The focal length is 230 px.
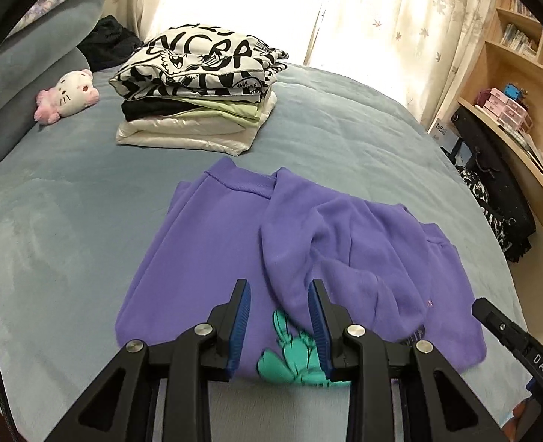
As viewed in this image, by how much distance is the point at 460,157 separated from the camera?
0.908 metres

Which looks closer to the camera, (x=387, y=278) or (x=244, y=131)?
(x=387, y=278)

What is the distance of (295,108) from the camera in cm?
59.8

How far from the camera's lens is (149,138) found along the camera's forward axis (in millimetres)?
386

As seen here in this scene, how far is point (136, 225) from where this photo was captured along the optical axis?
0.876 feet

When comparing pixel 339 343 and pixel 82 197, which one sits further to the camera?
pixel 82 197

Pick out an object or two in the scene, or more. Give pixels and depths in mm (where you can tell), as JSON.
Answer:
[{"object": "bed", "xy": [52, 218]}, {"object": "pink-and-white plush cat", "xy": [71, 94]}, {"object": "purple sweatshirt", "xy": [240, 244], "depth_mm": 277}]

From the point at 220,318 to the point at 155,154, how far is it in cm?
38.7

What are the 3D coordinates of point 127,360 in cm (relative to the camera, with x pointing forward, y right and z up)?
(5.4, -4.7, -4.4)

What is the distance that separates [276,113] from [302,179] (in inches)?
11.77

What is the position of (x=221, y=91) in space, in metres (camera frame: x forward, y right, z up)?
(0.338, -0.083, 0.215)

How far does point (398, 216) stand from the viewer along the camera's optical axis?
1.061 feet

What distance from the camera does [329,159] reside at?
1.524 ft

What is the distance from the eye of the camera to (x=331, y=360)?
6.4 centimetres

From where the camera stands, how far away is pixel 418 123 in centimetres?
87.1

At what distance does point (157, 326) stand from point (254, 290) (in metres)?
0.109

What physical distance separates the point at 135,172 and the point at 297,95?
0.562m

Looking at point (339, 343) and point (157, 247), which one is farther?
point (157, 247)
